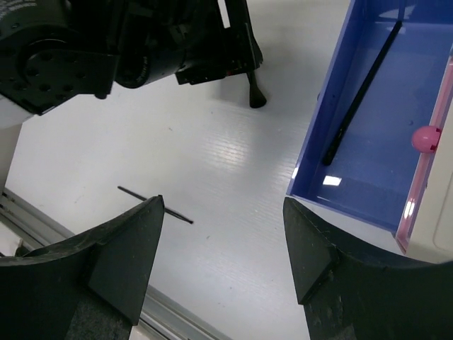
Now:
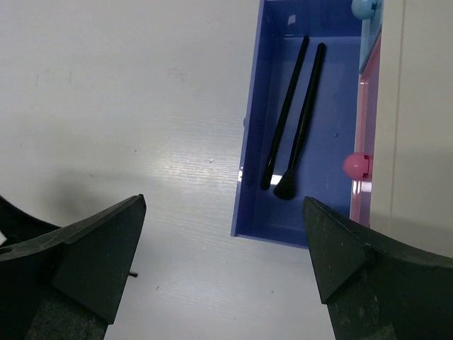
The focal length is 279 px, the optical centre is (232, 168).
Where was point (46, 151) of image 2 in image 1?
[137, 103]
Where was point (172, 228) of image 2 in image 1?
[231, 186]
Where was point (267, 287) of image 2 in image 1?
hidden
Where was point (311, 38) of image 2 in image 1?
[404, 24]
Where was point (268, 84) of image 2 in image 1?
[349, 65]
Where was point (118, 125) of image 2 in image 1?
[201, 87]
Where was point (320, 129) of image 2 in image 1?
[394, 116]
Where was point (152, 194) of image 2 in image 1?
[220, 153]
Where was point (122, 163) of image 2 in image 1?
[198, 121]
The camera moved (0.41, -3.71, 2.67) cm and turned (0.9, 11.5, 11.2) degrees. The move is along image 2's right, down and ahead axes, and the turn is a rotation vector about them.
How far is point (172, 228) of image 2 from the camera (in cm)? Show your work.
In image 1: (231, 186)
Lens distortion: small
With the camera's turn undone = (231, 186) rotated by (-0.9, -11.5, -11.2) degrees = (179, 196)
Parallax in y = 196 − 228 = -32 px
Pixels from centre = 196 − 168 = 28 px
Depth = (focal length × move down − pixels from centre × move ahead) / parallax = (279 × (-3.71) − 28 × 2.67) / (-32) = (-1035.09 − 74.76) / (-32) = -1109.85 / (-32) = 34.7 cm
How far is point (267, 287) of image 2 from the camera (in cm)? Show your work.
In image 1: hidden, so can't triangulate
Depth ≈ 31.3 cm
